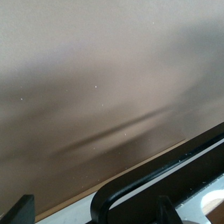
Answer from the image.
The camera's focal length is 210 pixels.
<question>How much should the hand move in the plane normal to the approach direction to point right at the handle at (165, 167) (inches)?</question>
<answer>2.2 right and 1.0 up</answer>
